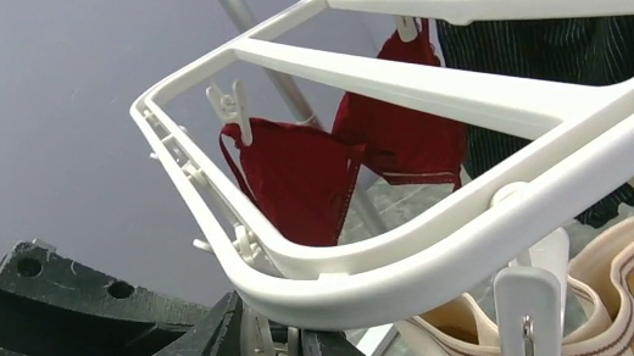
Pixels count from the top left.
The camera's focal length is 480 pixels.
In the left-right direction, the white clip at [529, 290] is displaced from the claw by 71 mm right.
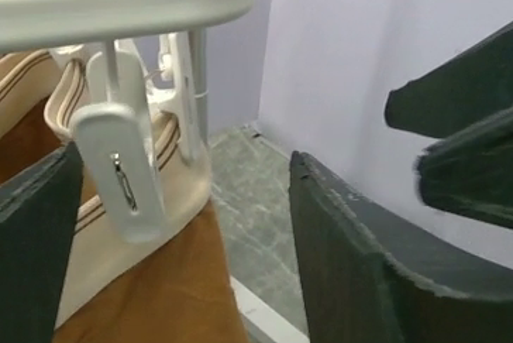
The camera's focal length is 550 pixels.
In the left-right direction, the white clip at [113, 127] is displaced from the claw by 16 mm left.
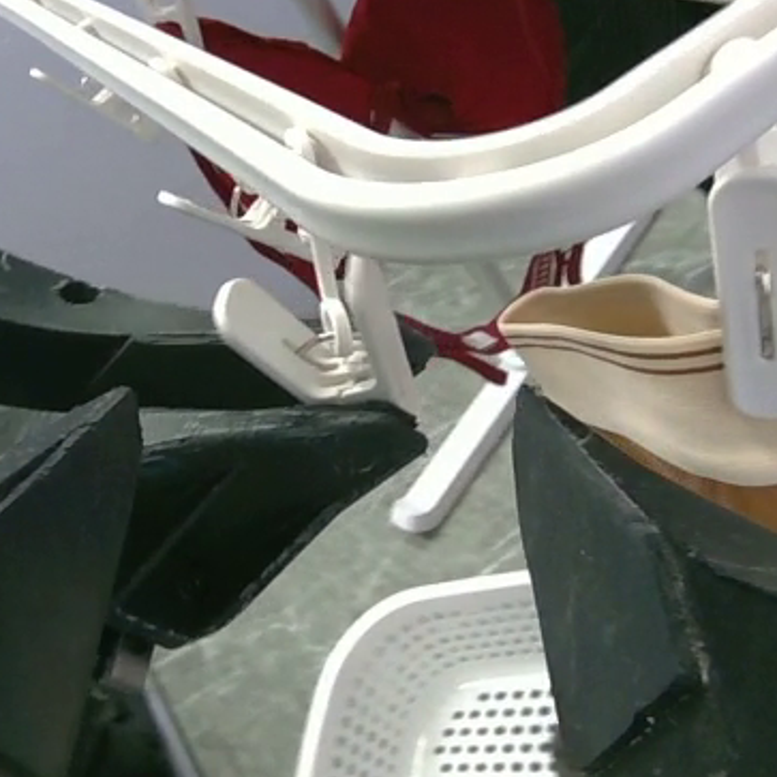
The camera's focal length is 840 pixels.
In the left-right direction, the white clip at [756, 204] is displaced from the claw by 71 mm right.
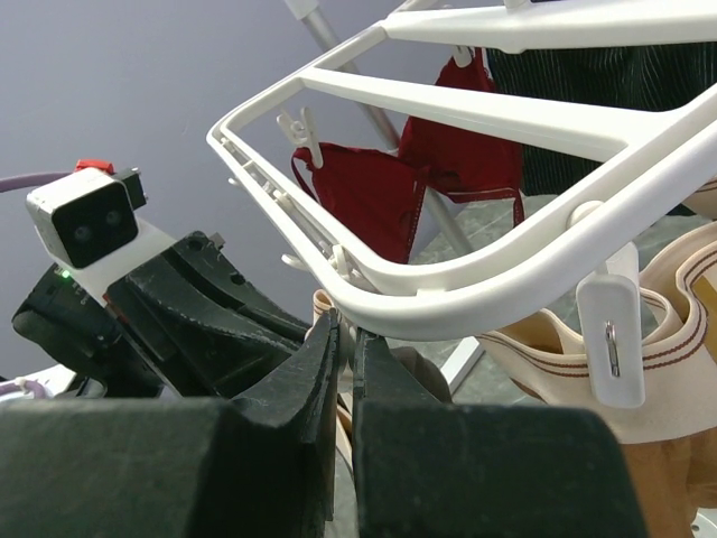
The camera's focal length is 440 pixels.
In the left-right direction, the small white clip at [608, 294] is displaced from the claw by 70 mm right.
